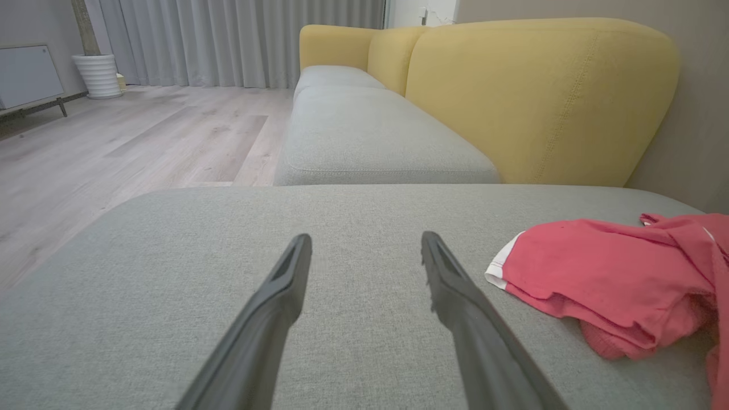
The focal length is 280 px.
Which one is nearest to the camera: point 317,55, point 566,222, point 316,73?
point 566,222

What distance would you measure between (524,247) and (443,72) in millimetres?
1039

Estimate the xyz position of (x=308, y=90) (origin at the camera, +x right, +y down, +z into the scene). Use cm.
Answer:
(-27.9, -63.3, 137.3)

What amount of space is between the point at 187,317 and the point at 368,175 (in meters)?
0.465

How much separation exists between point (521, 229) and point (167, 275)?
1.370 feet

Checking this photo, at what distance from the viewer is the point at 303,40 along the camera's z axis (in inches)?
98.88

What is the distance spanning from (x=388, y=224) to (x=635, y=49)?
0.648 metres

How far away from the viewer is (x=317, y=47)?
2.537 meters

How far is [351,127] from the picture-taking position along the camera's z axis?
78.7 cm

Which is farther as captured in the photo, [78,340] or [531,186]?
[531,186]

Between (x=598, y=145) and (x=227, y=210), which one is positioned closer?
(x=227, y=210)

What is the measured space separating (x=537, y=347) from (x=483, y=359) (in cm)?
21.8

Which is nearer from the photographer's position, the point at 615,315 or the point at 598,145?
the point at 615,315

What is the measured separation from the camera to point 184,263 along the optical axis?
0.287m

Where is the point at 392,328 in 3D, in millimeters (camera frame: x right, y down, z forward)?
(23, 94, 235)

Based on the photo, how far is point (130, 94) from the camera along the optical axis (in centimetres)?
272.3

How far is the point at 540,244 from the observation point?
11.34 inches

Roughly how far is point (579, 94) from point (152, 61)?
4.152 m

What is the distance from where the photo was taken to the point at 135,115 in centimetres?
208.7

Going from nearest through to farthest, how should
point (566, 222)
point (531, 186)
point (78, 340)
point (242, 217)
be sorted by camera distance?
point (78, 340)
point (566, 222)
point (242, 217)
point (531, 186)

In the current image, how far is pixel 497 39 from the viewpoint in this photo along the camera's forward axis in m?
0.806

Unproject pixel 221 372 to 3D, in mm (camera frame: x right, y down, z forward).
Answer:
(-30, 32, 57)

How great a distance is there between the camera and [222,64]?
127.10 inches
